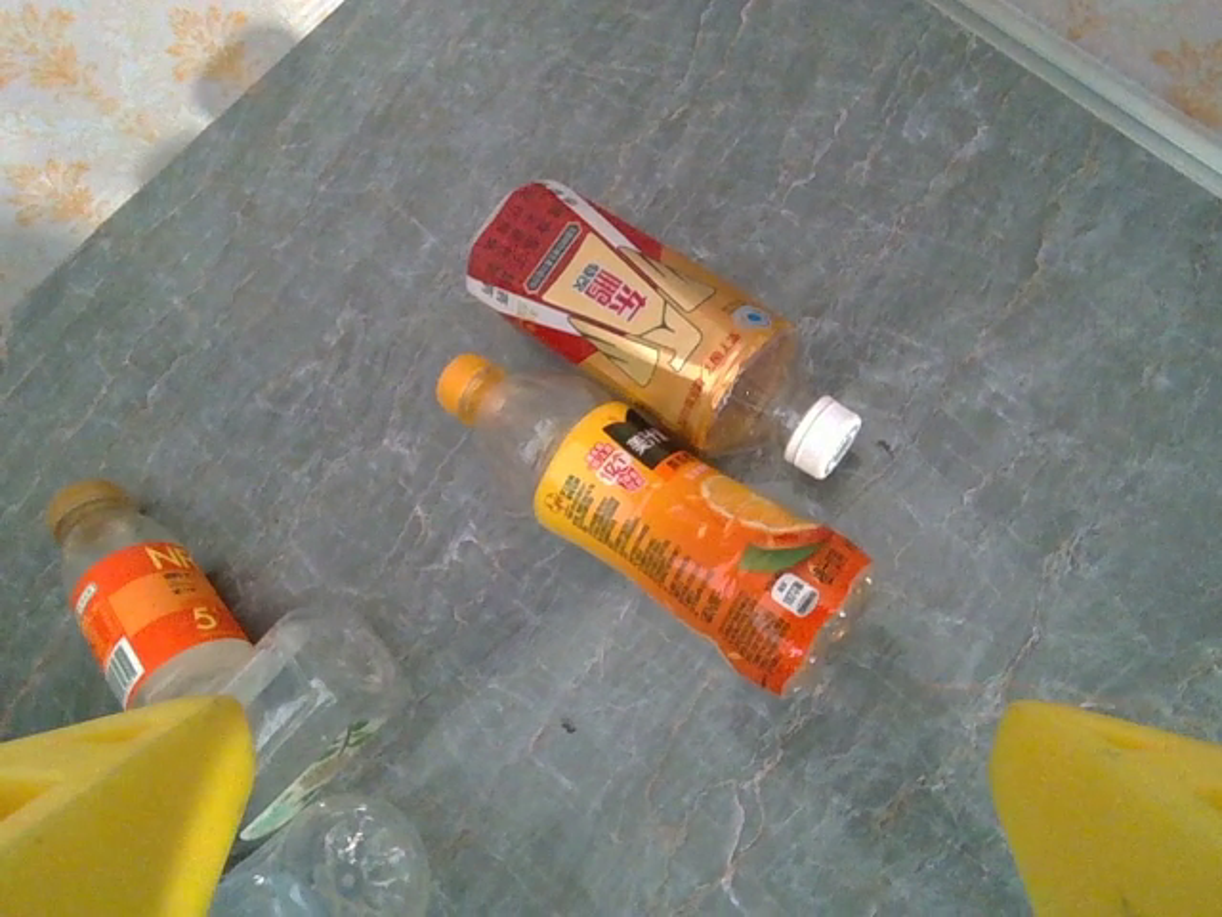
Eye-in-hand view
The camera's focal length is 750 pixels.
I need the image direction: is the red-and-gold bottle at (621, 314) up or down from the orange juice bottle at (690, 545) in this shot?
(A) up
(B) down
A
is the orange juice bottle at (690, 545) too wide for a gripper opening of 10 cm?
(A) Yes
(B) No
B
